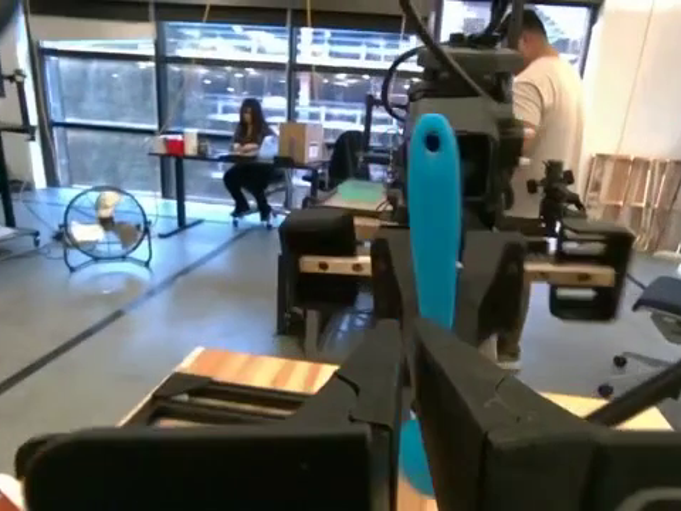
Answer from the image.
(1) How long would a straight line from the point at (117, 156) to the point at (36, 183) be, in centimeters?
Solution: 80.8 centimeters
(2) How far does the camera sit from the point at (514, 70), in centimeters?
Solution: 27.2 centimeters
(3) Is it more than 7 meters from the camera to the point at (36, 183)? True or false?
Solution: False
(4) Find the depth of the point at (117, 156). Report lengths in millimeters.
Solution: 5070 millimeters
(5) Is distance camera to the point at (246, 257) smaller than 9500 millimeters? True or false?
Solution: True
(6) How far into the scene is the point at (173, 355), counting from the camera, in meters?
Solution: 2.425 meters
